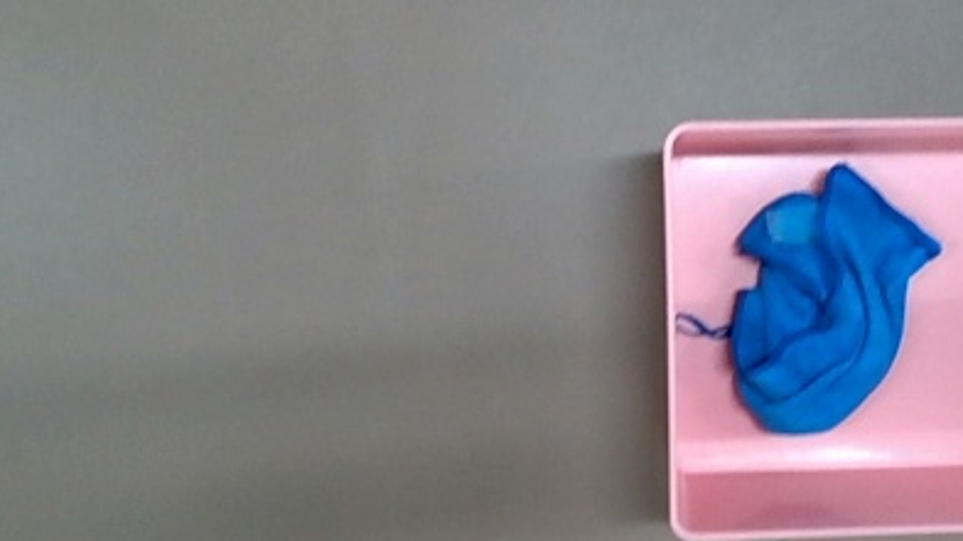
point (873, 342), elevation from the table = 28 mm
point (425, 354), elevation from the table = 0 mm
